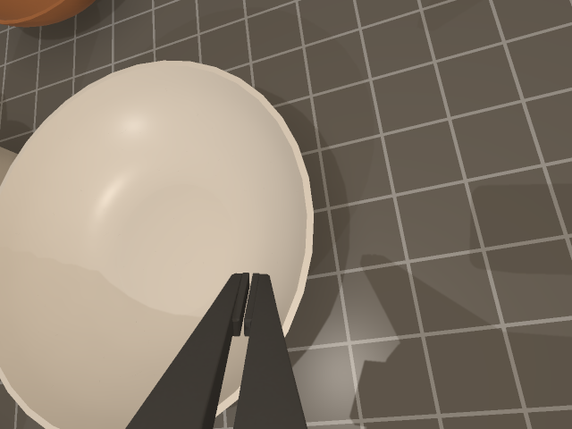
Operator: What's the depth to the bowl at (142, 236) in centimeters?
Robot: 25 centimeters
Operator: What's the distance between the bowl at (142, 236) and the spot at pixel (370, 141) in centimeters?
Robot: 14 centimeters
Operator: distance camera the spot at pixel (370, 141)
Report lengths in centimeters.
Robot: 22 centimeters
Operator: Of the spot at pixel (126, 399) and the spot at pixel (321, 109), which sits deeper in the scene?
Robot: the spot at pixel (321, 109)
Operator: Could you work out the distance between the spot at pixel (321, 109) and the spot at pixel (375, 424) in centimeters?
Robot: 17 centimeters
